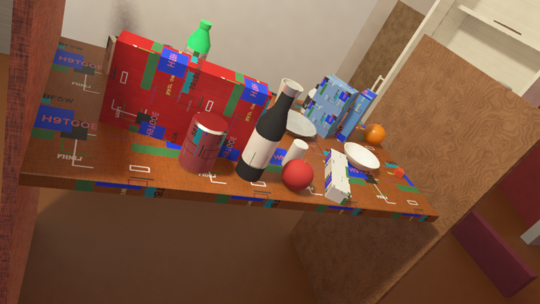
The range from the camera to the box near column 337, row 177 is 90.5 cm.
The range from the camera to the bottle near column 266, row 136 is 74.0 cm.
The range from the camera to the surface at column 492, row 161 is 103.1 cm.
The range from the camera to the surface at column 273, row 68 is 150.5 cm.
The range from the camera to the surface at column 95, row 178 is 62.6 cm.
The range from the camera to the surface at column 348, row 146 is 111.5 cm.
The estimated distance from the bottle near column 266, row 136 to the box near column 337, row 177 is 25.7 cm.
